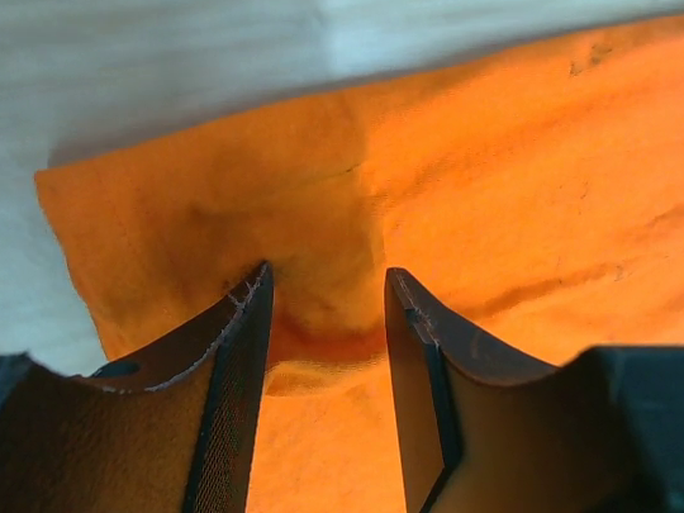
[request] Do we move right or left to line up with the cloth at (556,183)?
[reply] Relative to the gripper, the cloth at (556,183) is on the right.
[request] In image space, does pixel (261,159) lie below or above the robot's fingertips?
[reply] Pixel (261,159) appears above the robot's fingertips in the frame.
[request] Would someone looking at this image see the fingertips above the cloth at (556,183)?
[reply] No.
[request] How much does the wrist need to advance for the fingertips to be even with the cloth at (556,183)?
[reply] The approach depth from the fingertips to the cloth at (556,183) is about 1.5 inches.
